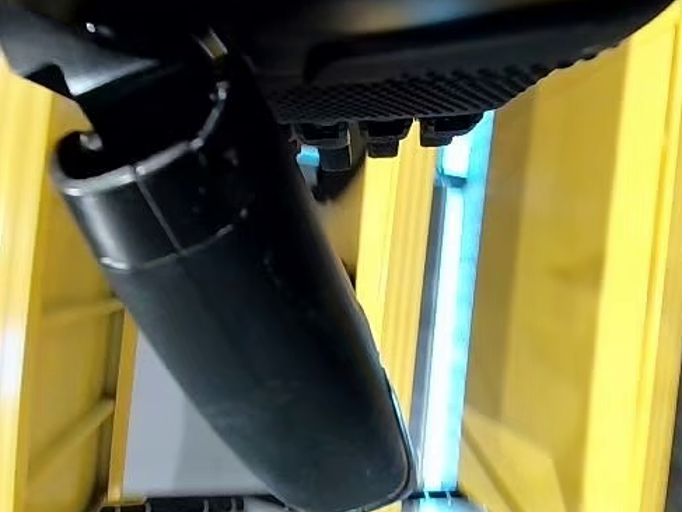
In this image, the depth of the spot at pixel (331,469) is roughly 8.7 cm.
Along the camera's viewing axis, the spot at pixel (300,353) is 7.4 cm out.
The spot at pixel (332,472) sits 8.7 cm from the camera.
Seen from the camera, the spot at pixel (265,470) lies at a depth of 8.4 cm.
